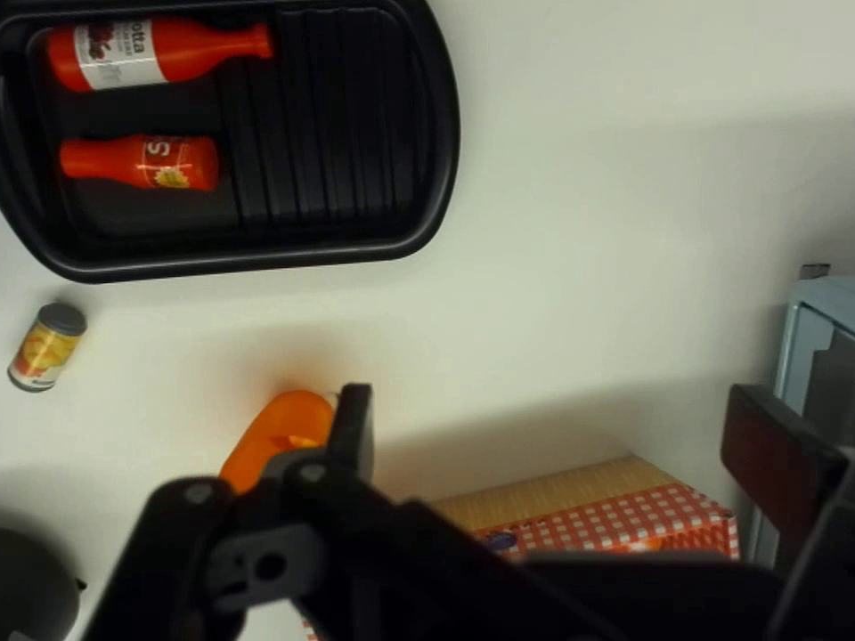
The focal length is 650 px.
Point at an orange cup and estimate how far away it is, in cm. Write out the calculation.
Pixel: (265, 436)
Edge pixels: (222, 467), (330, 401)
Size in the image = sqrt((330 - 222)**2 + (467 - 401)**2) = 127 px
Actual size ~ 8.1 cm
Distance = focal length * actual size / size in the image = 650 * 8.1 / 127 = 41.5 cm
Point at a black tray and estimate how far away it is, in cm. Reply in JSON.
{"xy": [328, 117], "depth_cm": 37.2}
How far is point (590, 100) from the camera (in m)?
0.382
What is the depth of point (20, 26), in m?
0.334
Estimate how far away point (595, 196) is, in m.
0.403
